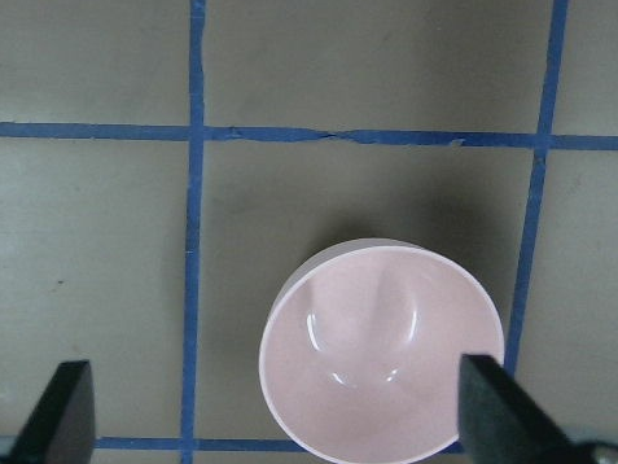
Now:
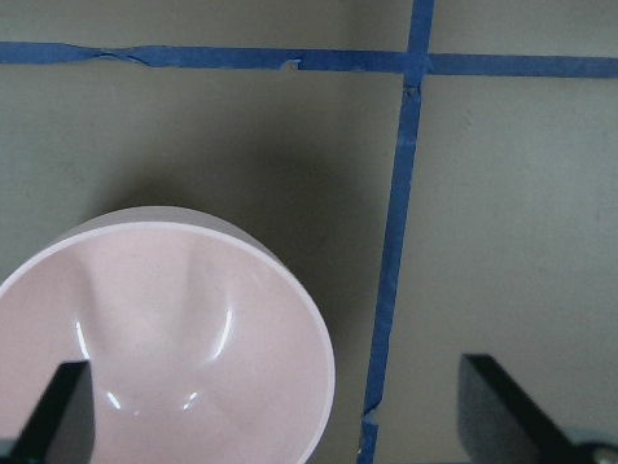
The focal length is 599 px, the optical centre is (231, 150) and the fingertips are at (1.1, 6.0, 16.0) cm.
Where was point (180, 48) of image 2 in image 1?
[382, 131]
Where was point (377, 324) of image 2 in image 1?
[511, 330]
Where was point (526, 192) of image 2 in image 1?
out of view
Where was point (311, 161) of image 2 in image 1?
[468, 209]
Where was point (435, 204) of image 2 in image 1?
[555, 240]
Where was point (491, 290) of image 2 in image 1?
[595, 304]
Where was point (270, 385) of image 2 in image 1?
[448, 367]
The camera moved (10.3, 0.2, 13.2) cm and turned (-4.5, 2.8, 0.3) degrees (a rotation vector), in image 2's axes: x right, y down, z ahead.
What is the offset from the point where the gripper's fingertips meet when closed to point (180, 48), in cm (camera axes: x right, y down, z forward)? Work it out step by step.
Match in image 1: (382, 131)
Lens distortion: small
With the camera's turn undone = (382, 131) rotated by (4.5, -2.8, -0.3) degrees = (352, 83)
Shift in x = 352 - 180 = 172 px
Pixels from centre = 352 - 231 = 121 px
Depth = (focal length · move right - pixels from centre · move ahead) / shift = (599 · 10.3 - 121 · 13.2) / 172 = (6169.7 - 1597.2) / 172 = 4572.5 / 172 = 26.6 cm
Right of the camera = (x - centre x) · depth / focal length = (180 - 231) · 26.6 / 599 = -2.3 cm
Down from the camera = (y - centre y) · depth / focal length = (48 - 150) · 26.6 / 599 = -4.5 cm
Offset = (right, down, depth) - fingertips = (-2.3, -4.5, 26.6) - (1.1, 6.0, 16.0) = (-3.4, -10.5, 10.6) cm
Between the fingers? no
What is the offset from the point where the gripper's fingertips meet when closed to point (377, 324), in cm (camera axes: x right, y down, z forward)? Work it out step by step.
Match in image 1: (511, 330)
Lens distortion: small
With the camera's turn undone = (511, 330) rotated by (4.5, -2.8, -0.3) degrees = (472, 275)
Shift in x = 472 - 377 = 95 px
Pixels from centre = 472 - 231 = 241 px
Depth = (focal length · move right - pixels from centre · move ahead) / shift = (599 · 10.3 - 241 · 13.2) / 95 = (6169.7 - 3181.2) / 95 = 2988.5 / 95 = 31.5 cm
Right of the camera = (x - centre x) · depth / focal length = (377 - 231) · 31.5 / 599 = 7.7 cm
Down from the camera = (y - centre y) · depth / focal length = (324 - 150) · 31.5 / 599 = 9.2 cm
Offset = (right, down, depth) - fingertips = (7.7, 9.2, 31.5) - (1.1, 6.0, 16.0) = (6.6, 3.2, 15.5) cm
Between the fingers? no
